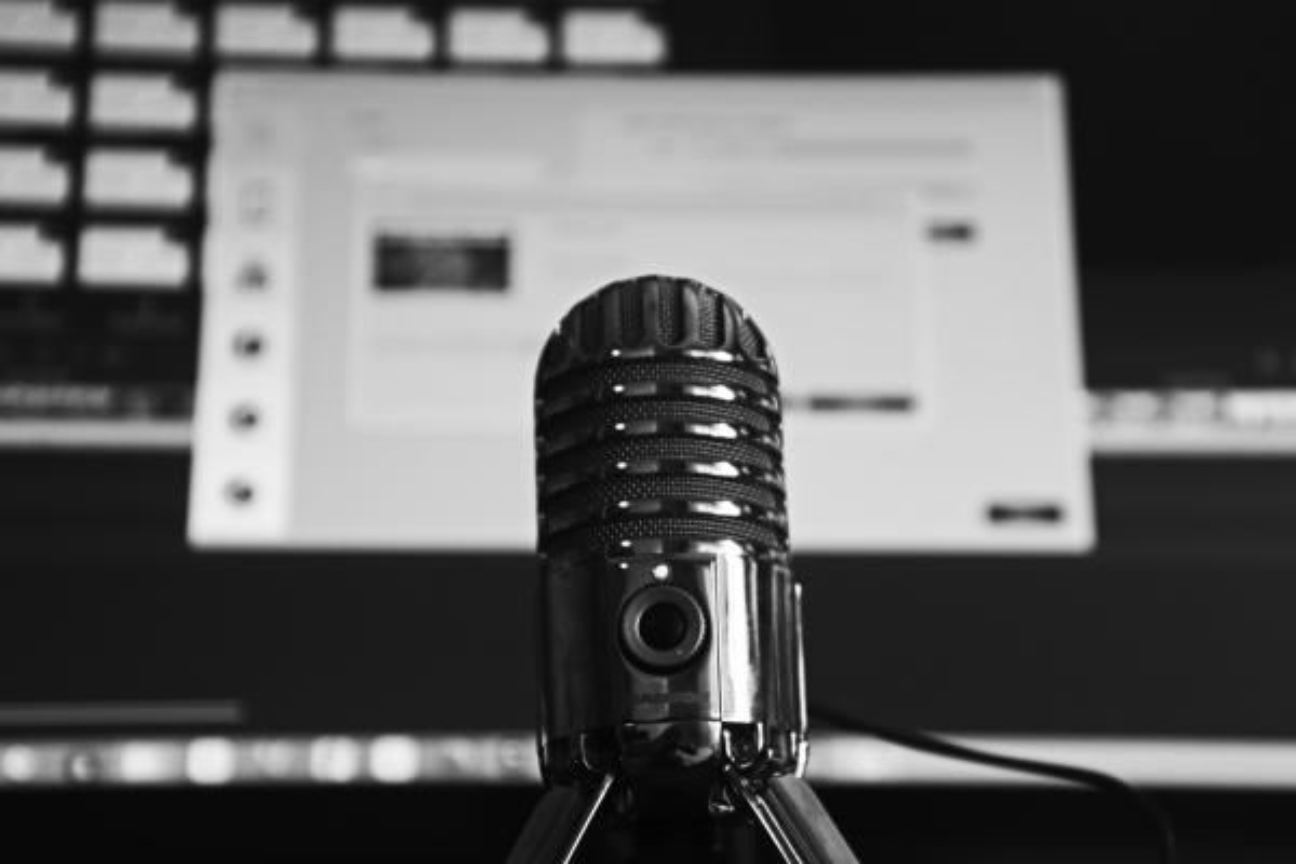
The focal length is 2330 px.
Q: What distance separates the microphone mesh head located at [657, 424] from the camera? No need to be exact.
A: 47 centimeters
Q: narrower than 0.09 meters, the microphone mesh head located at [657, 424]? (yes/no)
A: yes
